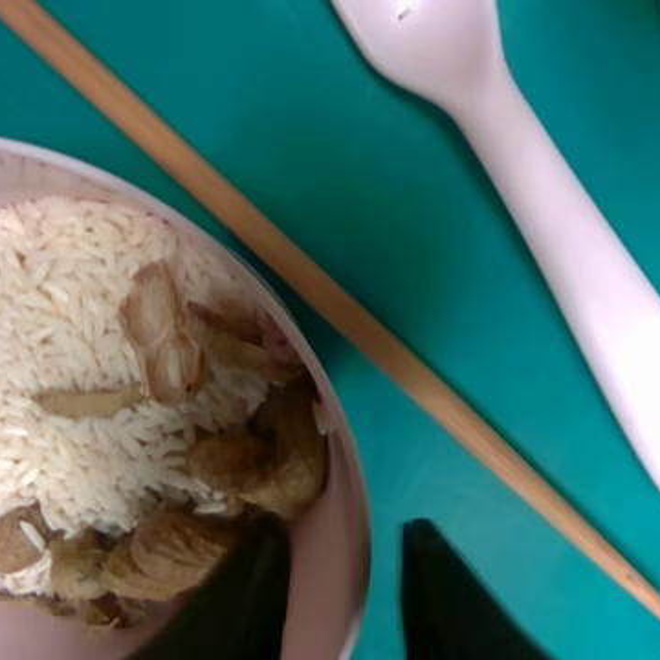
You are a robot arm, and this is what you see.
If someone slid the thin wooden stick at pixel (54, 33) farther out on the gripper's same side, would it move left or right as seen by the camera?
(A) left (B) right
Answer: (A) left
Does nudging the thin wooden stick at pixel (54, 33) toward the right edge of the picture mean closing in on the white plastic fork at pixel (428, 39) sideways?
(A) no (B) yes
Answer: (B) yes
